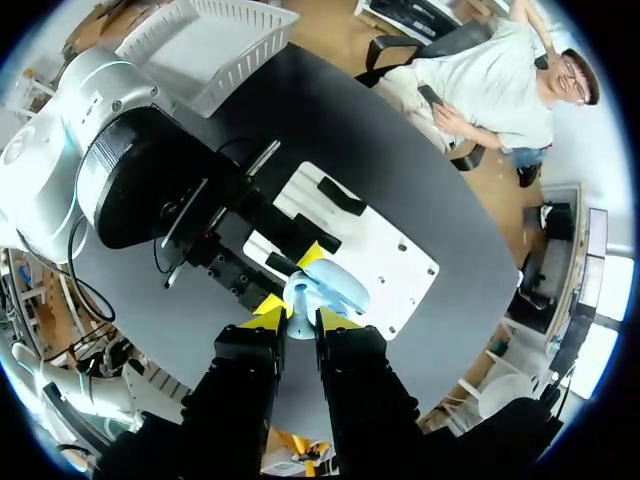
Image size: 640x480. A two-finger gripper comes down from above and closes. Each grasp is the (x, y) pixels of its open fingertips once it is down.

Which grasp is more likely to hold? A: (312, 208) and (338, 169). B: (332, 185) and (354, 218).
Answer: A

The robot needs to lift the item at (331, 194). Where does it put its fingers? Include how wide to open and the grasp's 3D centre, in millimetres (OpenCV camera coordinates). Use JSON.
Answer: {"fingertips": [[329, 210], [346, 186]], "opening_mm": 42, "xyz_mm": [41, -49, 293]}

